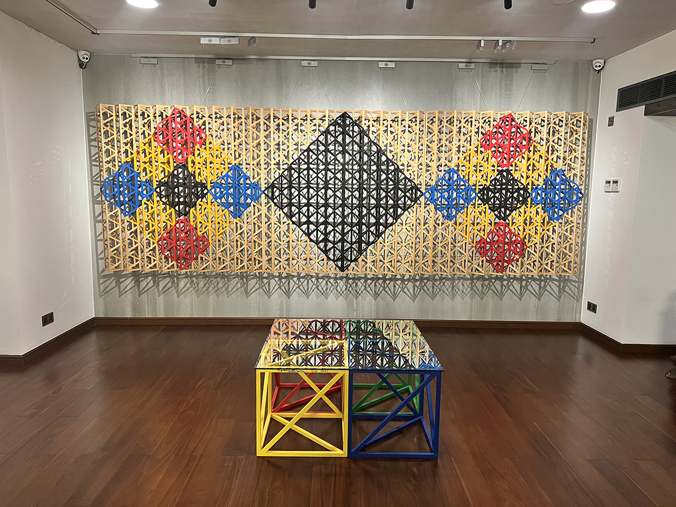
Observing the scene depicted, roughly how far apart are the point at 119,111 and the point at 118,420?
10.9 ft

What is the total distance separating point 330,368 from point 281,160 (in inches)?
121

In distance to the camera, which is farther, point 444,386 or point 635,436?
point 444,386

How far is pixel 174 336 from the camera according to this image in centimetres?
495

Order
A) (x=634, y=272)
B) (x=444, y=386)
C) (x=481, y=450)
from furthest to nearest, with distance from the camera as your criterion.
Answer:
(x=634, y=272) > (x=444, y=386) > (x=481, y=450)

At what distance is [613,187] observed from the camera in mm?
4812

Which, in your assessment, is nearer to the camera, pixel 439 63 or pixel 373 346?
pixel 373 346

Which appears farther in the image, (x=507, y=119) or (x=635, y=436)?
(x=507, y=119)

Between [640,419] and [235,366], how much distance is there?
10.1 ft

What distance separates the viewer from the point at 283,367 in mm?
2557

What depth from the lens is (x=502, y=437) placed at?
9.60 feet

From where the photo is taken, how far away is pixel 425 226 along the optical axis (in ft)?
17.0

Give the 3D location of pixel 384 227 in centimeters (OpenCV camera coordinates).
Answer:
(51, -29, 517)

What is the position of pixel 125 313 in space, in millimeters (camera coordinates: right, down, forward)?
(-2413, 681, 5344)

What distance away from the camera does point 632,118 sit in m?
4.54

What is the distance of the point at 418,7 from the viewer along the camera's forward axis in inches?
142

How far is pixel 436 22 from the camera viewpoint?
394 centimetres

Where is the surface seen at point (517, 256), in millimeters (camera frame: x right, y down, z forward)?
(1980, 34, 5195)

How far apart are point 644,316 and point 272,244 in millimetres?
3792

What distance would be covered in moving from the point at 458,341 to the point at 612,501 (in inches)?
101

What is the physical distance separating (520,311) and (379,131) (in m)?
2.60

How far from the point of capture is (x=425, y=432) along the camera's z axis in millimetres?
2939

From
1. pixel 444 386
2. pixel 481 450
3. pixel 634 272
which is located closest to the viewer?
pixel 481 450
